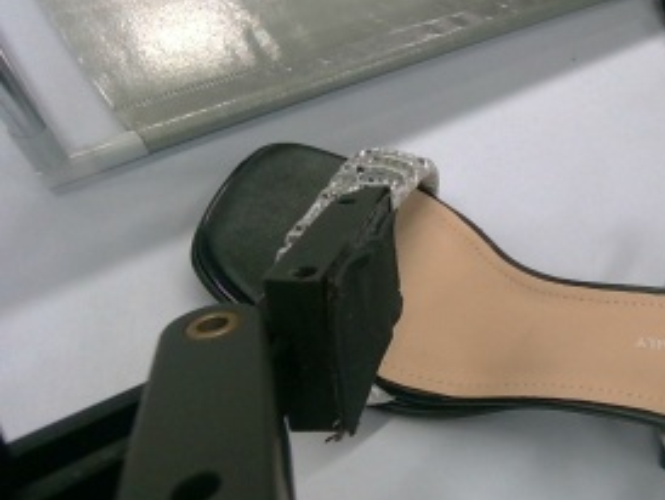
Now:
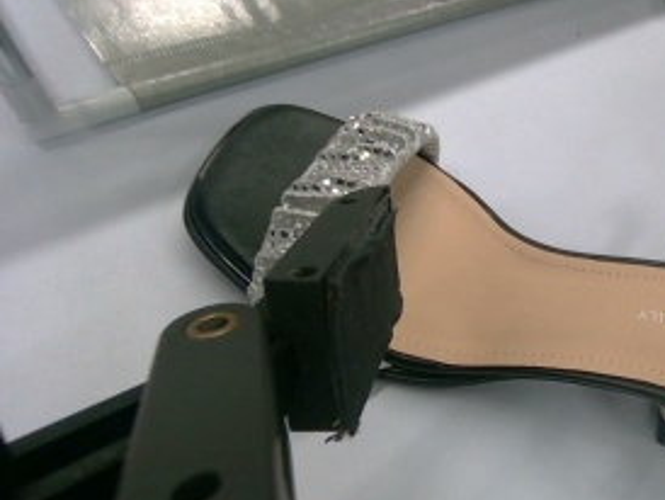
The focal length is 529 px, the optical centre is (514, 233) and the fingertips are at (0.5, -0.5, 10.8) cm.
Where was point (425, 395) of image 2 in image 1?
[427, 426]
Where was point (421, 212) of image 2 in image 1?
[422, 244]
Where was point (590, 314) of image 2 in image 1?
[589, 346]
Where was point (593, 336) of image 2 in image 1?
[592, 369]
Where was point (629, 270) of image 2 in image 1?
[627, 297]
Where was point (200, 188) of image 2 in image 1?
[206, 228]
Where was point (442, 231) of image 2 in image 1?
[443, 263]
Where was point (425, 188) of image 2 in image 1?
[426, 220]
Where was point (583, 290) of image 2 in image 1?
[581, 321]
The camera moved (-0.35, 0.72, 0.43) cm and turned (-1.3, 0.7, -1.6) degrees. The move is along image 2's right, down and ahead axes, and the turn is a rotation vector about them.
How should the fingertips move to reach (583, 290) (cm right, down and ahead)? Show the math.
Same point in image 1: (581, 321)
Lens distortion: small
With the camera's turn undone = (581, 321) rotated by (1.3, -0.7, 1.6) degrees = (572, 310)
Parallax in y = 310 − 290 = 20 px
Pixels from centre = 310 − 233 = 77 px
Depth = (focal length × move down − pixels from centre × move ahead) / parallax = (529 × 0.72 − 77 × 0.43) / 20 = (380.88 − 33.11) / 20 = 347.77 / 20 = 17.4 cm
Right of the camera = (x − centre x) × depth / focal length = (583 − 514) × 17.4 / 529 = 2.3 cm
Down from the camera = (y − centre y) × depth / focal length = (290 − 233) × 17.4 / 529 = 1.9 cm
From the fingertips = (right, down, depth) − fingertips = (2.3, 1.9, 17.4) − (0.5, -0.5, 10.8) = (1.8, 2.4, 6.6) cm
Between the fingers? no
